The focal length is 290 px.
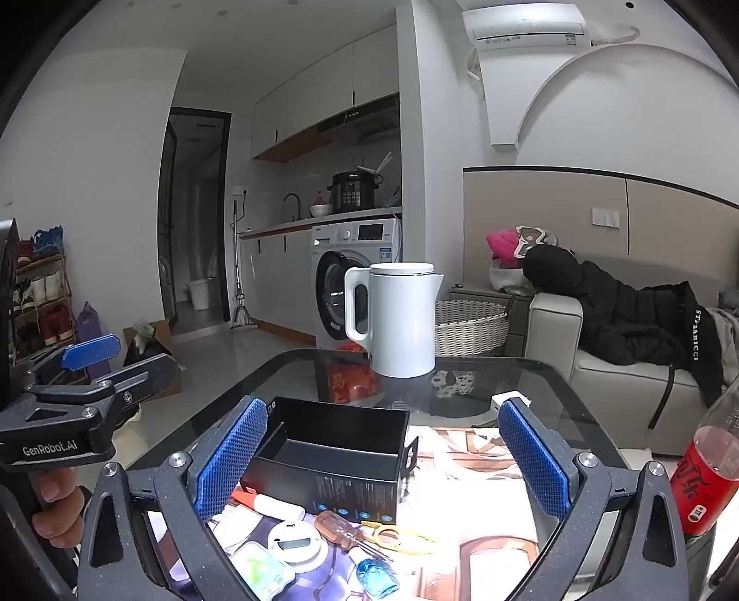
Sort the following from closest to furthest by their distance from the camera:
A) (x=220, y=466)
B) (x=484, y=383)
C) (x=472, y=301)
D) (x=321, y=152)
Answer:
(x=220, y=466), (x=484, y=383), (x=472, y=301), (x=321, y=152)

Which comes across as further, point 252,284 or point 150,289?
point 252,284

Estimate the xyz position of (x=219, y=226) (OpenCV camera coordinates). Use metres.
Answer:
(-1.527, -0.879, 2.233)

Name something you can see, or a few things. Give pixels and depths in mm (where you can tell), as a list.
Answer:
- round white case [296, 546]: 188 mm
- mat [484, 546]: 191 mm
- little blue bottle [376, 578]
- marker [267, 502]: 228 mm
- box [330, 455]: 332 mm

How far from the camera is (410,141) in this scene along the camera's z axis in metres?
1.168

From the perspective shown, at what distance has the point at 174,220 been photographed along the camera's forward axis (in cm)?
249.0

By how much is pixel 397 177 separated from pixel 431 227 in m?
0.761

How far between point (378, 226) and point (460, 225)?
55.6cm

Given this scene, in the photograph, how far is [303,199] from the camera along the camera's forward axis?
2456 mm

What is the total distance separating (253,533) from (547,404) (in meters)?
0.486

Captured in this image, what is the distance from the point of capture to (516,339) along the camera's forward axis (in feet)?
4.047

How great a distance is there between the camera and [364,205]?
159.9 centimetres

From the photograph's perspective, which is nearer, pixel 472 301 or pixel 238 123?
pixel 472 301

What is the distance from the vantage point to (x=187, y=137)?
2.179 m

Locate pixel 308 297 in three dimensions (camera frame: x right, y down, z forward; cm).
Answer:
(-51.7, -15.9, 193.7)

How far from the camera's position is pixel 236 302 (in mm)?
2415

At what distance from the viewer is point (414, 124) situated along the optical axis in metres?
1.136

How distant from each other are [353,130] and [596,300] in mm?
1900
